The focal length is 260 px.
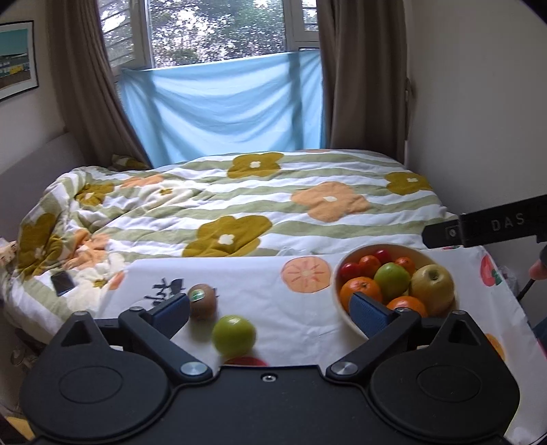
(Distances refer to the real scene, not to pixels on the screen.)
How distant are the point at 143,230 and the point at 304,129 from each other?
1162mm

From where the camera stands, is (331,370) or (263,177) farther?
(263,177)

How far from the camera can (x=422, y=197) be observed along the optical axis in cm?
85.0

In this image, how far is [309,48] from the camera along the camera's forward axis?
1220 millimetres

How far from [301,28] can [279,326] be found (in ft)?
5.19

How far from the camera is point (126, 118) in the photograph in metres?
1.34

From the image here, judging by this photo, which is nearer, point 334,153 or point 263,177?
point 263,177

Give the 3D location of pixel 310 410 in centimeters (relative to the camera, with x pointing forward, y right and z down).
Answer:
(4.8, 1.0, 3.9)

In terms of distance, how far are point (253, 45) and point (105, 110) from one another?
1.02 meters

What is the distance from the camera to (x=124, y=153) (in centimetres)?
150.3

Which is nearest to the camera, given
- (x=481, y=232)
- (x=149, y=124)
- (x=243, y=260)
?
(x=481, y=232)

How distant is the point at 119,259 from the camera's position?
0.77 m

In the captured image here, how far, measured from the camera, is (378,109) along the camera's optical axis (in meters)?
1.27

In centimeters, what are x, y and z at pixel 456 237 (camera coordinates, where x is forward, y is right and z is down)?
(13.8, 12.6, 0.0)

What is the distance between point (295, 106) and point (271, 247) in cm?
111.9

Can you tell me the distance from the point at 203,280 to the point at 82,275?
24.28 inches

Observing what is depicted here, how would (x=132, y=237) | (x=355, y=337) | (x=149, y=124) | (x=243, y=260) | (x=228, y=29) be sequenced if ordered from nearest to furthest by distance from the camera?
(x=355, y=337) → (x=243, y=260) → (x=132, y=237) → (x=228, y=29) → (x=149, y=124)

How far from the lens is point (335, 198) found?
928 millimetres

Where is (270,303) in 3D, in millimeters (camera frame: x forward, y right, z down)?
(366, 3, 97)

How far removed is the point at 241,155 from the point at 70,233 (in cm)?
92.5

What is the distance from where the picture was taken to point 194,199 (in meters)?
1.03

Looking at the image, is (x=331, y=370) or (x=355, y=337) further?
(x=355, y=337)

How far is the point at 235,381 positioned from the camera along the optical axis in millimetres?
58
